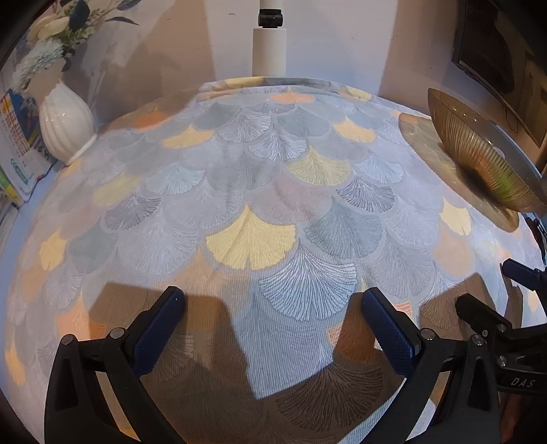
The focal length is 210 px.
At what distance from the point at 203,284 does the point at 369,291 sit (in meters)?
0.090

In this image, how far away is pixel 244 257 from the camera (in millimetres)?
121

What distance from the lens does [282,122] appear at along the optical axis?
19.5cm

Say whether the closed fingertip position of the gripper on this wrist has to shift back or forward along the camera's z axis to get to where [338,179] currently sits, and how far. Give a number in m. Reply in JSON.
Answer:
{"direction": "forward", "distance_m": 0.031}

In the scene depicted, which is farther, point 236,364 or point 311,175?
point 311,175

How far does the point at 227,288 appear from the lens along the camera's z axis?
110mm

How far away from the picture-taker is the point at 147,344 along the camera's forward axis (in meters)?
0.064

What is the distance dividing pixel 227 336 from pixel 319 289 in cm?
5.6

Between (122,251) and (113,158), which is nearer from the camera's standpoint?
(122,251)

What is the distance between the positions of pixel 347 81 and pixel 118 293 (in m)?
0.458

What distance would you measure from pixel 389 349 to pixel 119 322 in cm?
14.3

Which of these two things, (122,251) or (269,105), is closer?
(122,251)

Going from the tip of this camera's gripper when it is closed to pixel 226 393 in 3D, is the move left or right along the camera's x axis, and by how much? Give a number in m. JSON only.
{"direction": "left", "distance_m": 0.021}

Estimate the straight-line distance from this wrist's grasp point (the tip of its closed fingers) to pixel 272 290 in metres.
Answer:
0.021

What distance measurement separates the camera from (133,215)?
136mm

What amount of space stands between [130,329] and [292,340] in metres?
0.076

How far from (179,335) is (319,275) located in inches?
3.32

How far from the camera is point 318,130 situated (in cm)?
19.6

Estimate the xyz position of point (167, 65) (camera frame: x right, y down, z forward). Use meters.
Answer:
(-0.179, -0.280, 0.247)

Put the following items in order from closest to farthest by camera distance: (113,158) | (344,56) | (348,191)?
1. (348,191)
2. (113,158)
3. (344,56)

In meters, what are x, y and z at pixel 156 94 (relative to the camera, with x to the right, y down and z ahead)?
(-0.211, -0.247, 0.286)

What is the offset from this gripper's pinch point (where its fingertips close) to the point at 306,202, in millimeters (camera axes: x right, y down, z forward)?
(25, -53, 16)

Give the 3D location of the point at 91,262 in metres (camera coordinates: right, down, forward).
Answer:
(-0.132, 0.025, 0.111)

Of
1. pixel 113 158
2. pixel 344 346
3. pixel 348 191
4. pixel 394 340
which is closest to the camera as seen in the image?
pixel 394 340

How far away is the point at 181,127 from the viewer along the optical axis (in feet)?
0.681

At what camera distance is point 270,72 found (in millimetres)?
227

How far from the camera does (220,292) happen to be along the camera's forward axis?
10.8 centimetres
